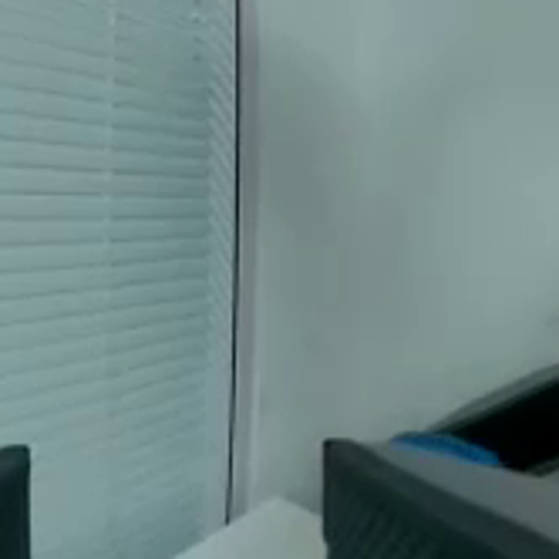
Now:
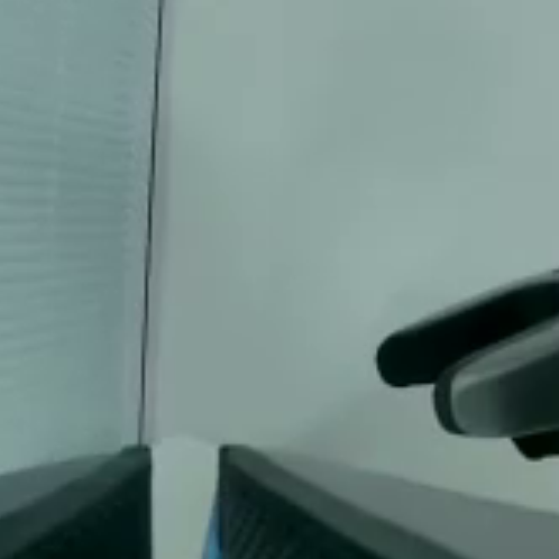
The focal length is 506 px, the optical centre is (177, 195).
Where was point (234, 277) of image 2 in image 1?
[346, 324]
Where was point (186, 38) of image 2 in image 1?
[272, 22]
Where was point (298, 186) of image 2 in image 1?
[429, 202]
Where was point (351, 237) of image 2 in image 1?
[506, 268]
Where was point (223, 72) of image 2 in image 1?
[322, 59]
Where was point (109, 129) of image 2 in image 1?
[180, 139]
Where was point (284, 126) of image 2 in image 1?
[406, 122]
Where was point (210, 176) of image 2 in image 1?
[312, 193]
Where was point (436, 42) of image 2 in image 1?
out of view
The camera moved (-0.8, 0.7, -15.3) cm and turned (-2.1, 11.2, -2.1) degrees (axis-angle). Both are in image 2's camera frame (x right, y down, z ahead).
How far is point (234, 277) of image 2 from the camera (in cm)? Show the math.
In image 1: (346, 324)
Lens distortion: too large to triangulate
Estimated depth ≈ 70.3 cm
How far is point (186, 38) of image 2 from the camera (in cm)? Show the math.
In image 1: (272, 22)
Lens distortion: too large to triangulate
Estimated depth ≈ 75.7 cm
